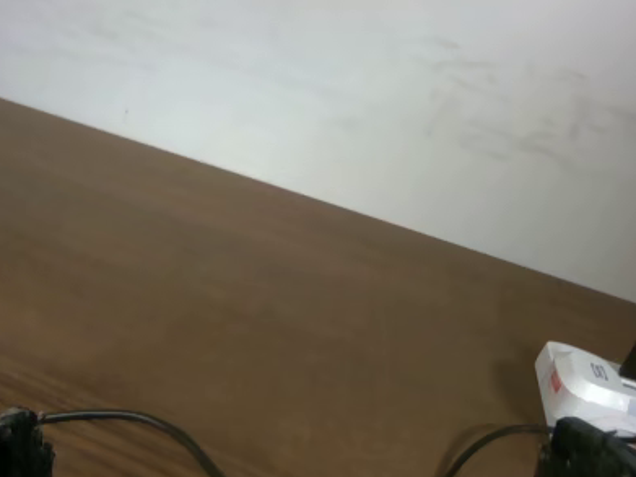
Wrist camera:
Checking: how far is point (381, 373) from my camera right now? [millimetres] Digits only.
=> 388
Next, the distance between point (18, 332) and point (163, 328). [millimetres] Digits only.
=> 92
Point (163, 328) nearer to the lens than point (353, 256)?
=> Yep.
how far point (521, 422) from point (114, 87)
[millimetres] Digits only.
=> 560
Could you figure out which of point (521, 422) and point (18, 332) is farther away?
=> point (521, 422)
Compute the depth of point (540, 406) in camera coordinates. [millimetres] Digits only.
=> 402
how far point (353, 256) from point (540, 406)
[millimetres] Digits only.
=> 217
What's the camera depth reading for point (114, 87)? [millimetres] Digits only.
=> 629
